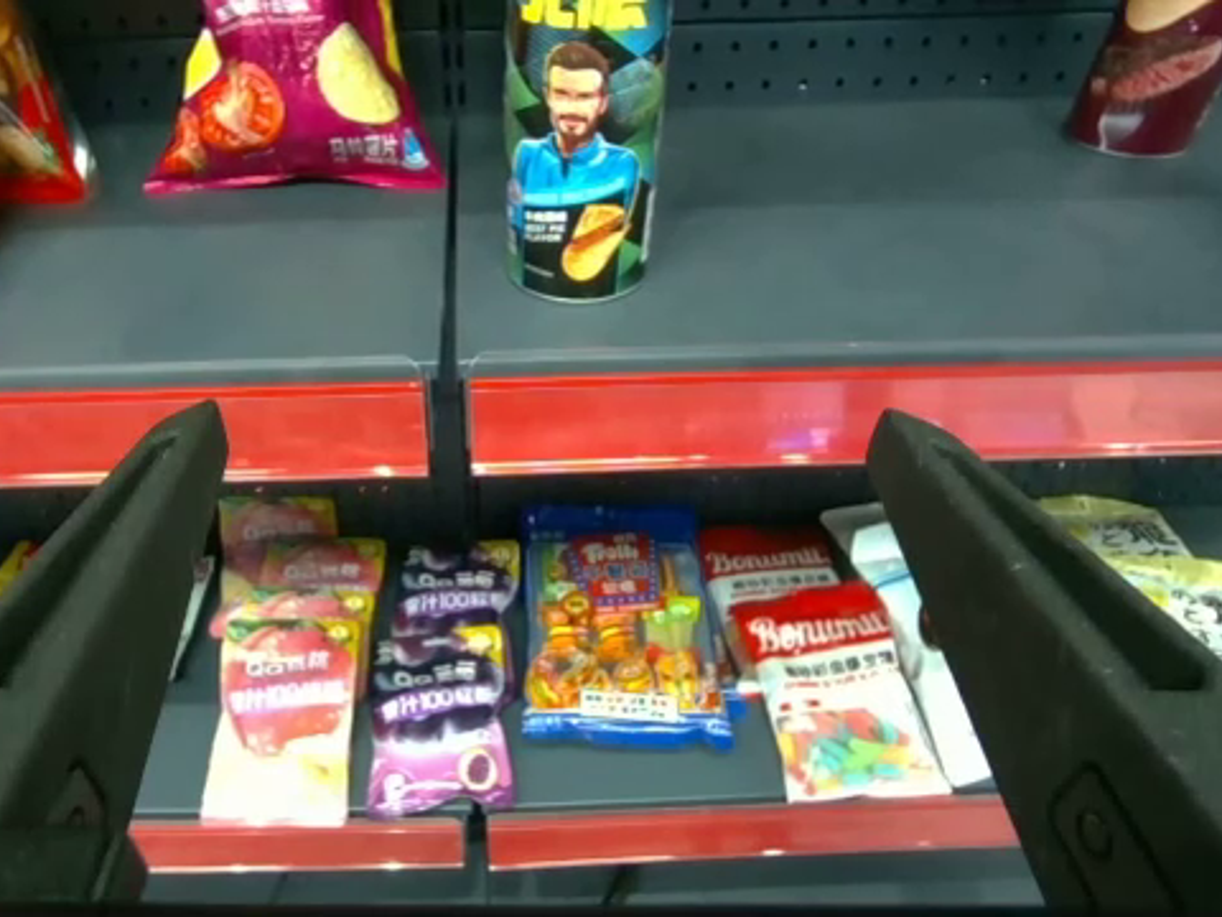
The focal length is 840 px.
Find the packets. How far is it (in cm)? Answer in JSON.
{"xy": [619, 625], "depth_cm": 69.9}
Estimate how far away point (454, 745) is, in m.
0.644
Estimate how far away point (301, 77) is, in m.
0.435
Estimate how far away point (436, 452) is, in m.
0.354
